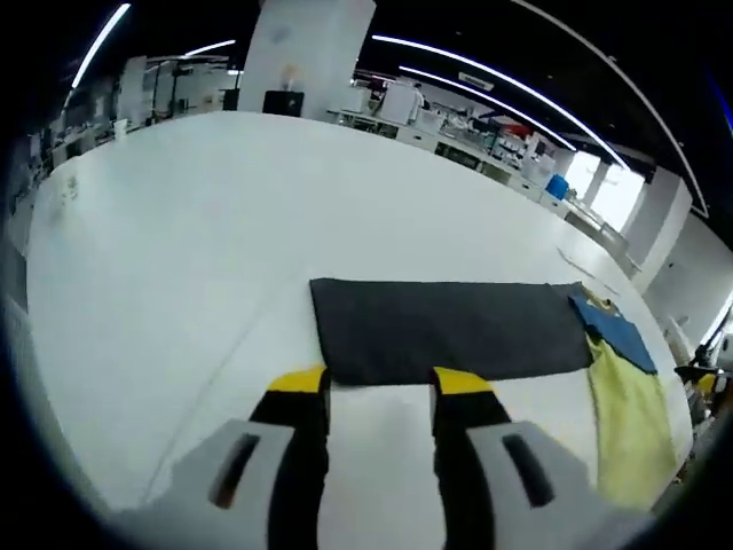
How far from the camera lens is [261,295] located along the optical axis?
16.4 cm

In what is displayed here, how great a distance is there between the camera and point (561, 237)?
1.939ft

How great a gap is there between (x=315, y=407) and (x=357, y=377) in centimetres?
6.7

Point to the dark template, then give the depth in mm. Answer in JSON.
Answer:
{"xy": [447, 327], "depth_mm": 189}

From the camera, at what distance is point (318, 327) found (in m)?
0.157

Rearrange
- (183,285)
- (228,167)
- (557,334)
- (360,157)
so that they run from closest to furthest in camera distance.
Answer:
(183,285), (557,334), (228,167), (360,157)

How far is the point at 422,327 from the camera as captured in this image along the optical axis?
182 mm

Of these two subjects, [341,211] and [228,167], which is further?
[228,167]

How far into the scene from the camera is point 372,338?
16.2 cm

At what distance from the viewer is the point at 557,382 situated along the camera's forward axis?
0.163 metres

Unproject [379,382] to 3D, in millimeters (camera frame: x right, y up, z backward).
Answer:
(2, -70, -137)

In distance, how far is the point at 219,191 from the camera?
26.5 cm

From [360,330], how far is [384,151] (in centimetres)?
67.5

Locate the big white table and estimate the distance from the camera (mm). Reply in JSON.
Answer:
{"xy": [172, 252], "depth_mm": 163}

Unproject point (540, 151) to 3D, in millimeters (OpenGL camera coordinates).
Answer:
(3458, 2482, -3798)

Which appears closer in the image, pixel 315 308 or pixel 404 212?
pixel 315 308

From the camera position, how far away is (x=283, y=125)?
76.2 centimetres

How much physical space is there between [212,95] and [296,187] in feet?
15.618

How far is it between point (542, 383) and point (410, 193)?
371mm

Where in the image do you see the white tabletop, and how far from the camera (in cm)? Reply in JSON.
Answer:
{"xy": [206, 242], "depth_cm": 18.7}
